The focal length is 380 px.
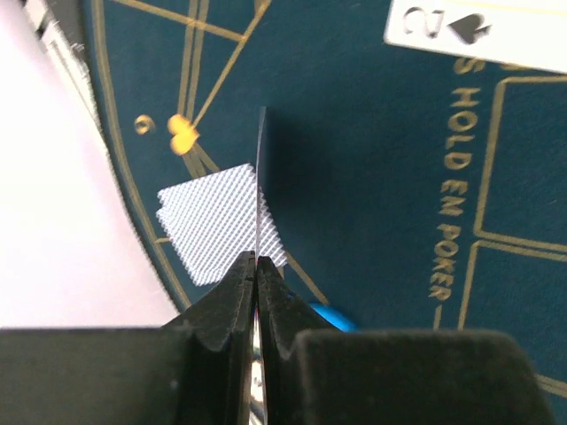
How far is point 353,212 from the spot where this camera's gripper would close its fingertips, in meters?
0.061

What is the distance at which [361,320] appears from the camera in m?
0.209

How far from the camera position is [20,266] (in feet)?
0.925

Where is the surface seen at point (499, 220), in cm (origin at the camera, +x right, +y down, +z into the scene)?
(8.4, 0.3, 15.3)

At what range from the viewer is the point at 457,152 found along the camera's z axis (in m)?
0.151

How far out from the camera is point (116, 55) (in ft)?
0.758

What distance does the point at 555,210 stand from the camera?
14.1cm

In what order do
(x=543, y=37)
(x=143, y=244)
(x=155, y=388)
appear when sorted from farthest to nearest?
(x=143, y=244)
(x=543, y=37)
(x=155, y=388)

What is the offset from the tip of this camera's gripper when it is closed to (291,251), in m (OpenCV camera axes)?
(0.015, 0.003, 0.068)

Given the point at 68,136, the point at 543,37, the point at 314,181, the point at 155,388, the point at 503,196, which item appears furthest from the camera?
the point at 68,136

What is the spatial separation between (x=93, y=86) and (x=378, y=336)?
27.8 centimetres

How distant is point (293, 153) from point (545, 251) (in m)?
0.112

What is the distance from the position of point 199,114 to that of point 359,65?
0.096 m

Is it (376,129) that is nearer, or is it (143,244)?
(376,129)

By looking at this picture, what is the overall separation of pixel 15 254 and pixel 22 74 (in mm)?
156

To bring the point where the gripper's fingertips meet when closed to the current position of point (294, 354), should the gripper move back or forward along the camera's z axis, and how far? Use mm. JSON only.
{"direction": "back", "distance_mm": 109}

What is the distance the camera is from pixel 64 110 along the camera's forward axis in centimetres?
32.2

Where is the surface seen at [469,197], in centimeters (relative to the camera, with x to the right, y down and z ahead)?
(7.4, -0.6, 15.5)

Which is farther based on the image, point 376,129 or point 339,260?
point 339,260

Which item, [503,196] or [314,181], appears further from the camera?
[314,181]

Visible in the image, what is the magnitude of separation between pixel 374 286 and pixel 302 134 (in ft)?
0.276

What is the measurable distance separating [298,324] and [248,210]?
145 millimetres

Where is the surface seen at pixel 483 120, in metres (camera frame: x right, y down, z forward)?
(0.072, -0.033, 0.143)

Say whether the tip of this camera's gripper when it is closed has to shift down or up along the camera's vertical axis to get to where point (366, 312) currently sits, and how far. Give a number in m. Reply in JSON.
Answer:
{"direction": "down", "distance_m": 0.034}

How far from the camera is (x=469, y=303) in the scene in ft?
0.563

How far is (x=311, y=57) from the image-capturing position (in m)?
0.167

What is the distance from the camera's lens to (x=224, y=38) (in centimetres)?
18.7
